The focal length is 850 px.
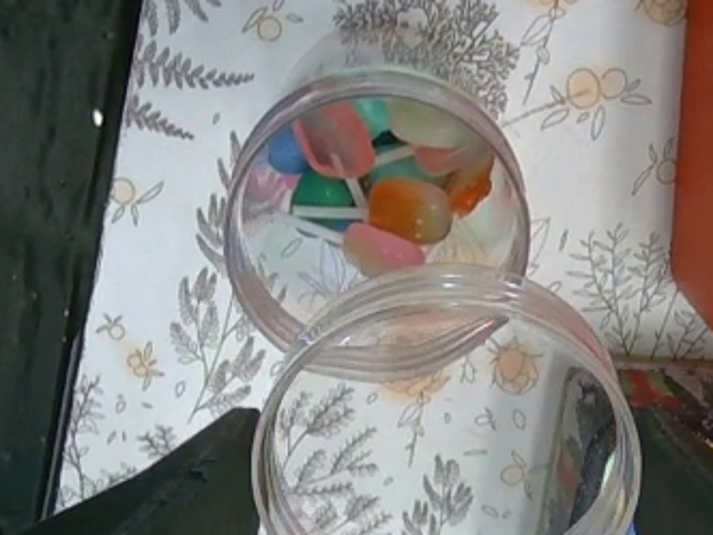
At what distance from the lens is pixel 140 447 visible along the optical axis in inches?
12.90

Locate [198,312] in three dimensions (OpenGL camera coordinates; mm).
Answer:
(-55, -16, -307)

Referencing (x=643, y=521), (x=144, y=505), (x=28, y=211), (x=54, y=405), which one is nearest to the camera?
(x=144, y=505)

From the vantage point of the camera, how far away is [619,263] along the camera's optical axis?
0.965ft

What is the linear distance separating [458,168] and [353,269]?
3.7cm

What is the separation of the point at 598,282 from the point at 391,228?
0.367ft

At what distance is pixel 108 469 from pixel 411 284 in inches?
9.06

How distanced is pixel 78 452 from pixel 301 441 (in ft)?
0.275

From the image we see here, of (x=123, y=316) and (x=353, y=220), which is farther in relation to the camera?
(x=123, y=316)

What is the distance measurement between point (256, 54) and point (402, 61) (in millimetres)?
46

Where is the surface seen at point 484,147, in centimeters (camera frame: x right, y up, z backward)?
(3.2, 3.0, -20.8)

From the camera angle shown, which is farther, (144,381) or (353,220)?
(144,381)

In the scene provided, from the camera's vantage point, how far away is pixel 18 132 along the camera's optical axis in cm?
29.0

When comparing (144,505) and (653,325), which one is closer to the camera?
(144,505)

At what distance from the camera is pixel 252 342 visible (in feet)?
1.018

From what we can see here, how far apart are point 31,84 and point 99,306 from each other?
0.076m

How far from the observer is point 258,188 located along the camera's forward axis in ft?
0.671

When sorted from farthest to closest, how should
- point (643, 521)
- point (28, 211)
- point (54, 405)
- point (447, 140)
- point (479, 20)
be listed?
point (54, 405) → point (28, 211) → point (479, 20) → point (447, 140) → point (643, 521)

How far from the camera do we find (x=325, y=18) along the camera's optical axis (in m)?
0.270

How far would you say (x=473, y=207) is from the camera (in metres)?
0.215

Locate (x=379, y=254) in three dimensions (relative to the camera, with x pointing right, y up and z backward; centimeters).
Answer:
(0.6, 0.3, -21.8)

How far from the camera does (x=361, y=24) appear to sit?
270mm

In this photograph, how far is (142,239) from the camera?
0.298 meters
